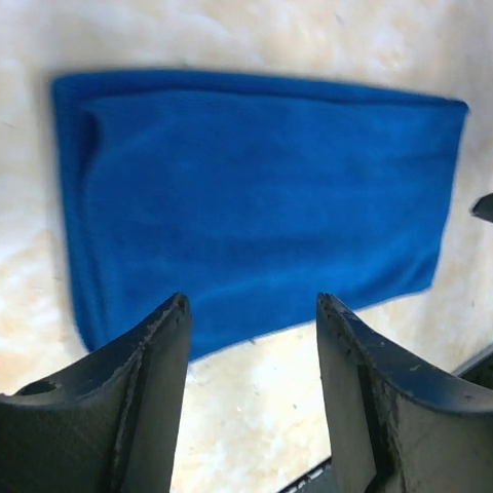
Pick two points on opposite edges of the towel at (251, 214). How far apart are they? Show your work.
True size: about 15.4 cm
Edge pixels: (243, 340), (261, 76)
Apparent size = sqrt((261 - 243)^2 + (340 - 76)^2) = 265 px
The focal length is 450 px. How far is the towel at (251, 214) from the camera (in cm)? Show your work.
Distance = focal length * true size / apparent size = 450 * 15.4 / 265 = 26.2 cm
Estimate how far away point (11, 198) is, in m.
0.181
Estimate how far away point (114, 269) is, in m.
0.209
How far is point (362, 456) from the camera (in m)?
0.088
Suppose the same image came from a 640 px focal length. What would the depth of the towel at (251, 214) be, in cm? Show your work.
Distance = focal length * true size / apparent size = 640 * 15.4 / 265 = 37.2 cm
